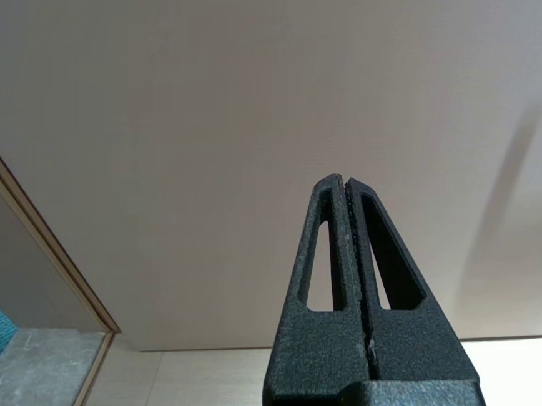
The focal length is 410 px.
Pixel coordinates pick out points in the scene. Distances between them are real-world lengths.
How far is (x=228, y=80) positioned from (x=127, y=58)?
0.395 feet

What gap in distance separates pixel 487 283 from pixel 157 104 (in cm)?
61.5

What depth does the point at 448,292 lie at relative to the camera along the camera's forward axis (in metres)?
0.72

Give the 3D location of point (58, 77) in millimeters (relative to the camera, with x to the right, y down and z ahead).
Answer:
(-257, -154, 528)

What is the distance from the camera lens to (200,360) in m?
0.91

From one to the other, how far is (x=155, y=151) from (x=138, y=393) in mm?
573

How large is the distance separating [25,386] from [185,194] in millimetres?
647

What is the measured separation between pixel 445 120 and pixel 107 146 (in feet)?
1.49

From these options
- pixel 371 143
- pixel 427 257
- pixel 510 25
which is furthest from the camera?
pixel 427 257

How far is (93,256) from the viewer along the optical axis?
0.75m

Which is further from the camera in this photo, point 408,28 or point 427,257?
point 427,257

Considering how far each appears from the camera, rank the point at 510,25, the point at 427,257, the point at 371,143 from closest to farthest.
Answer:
the point at 510,25
the point at 371,143
the point at 427,257

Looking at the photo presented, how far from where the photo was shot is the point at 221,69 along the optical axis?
495 millimetres

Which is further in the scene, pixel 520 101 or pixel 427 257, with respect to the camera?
pixel 427 257

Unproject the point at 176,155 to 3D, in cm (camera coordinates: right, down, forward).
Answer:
(-12.7, -6.5, 58.5)

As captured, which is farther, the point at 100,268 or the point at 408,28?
the point at 100,268

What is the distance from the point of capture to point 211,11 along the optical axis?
1.486 ft

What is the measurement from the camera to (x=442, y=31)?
17.07 inches

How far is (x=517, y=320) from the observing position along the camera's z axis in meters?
0.76

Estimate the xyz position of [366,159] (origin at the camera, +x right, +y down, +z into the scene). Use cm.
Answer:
(13.4, -5.8, 55.3)

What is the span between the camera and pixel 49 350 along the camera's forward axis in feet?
3.23

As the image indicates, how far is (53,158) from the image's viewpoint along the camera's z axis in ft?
2.01

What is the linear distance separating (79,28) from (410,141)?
41.9 cm
